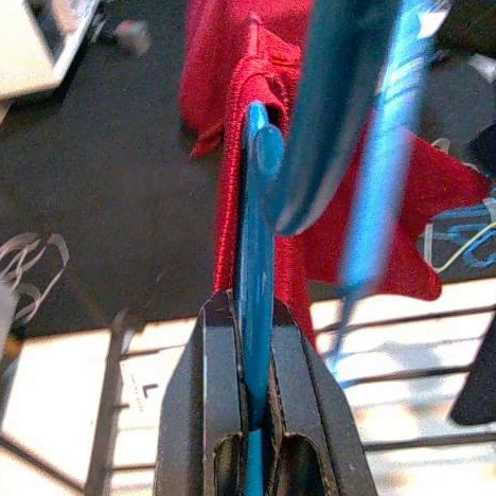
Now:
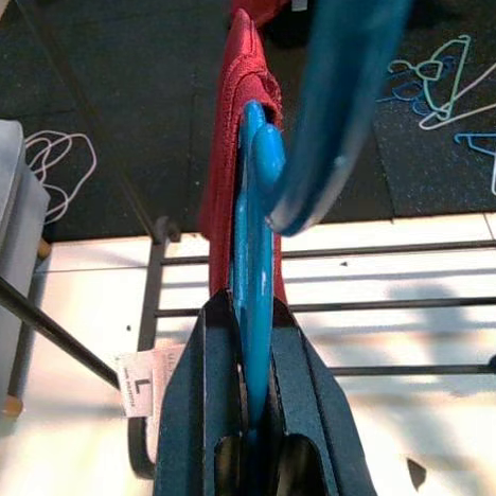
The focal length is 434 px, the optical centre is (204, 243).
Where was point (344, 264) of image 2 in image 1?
hidden
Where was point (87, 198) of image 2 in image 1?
[55, 299]
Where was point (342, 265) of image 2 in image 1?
hidden
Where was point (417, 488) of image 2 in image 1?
out of view
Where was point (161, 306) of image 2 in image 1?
[123, 400]
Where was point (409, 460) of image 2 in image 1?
out of view
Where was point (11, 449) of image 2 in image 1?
out of view
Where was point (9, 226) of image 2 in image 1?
out of view
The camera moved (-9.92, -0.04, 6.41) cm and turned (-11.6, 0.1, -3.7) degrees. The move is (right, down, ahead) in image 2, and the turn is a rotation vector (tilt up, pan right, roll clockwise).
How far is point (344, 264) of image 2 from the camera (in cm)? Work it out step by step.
Match in image 1: hidden, so can't triangulate
Depth by eye ≈ 88.9 cm
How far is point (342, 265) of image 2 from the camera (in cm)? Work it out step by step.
Match in image 1: hidden, so can't triangulate
Depth by eye ≈ 88.8 cm
